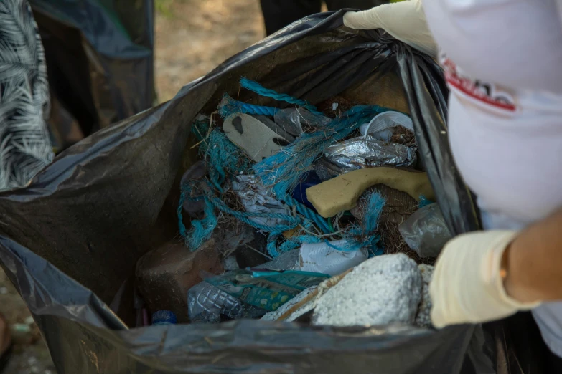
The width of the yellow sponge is 50 mm.
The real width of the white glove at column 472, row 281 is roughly 96 mm.
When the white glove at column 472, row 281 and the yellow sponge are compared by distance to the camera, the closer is the white glove.
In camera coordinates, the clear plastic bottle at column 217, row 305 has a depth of 1038 mm.
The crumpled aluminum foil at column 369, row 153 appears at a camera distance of 1075 mm.
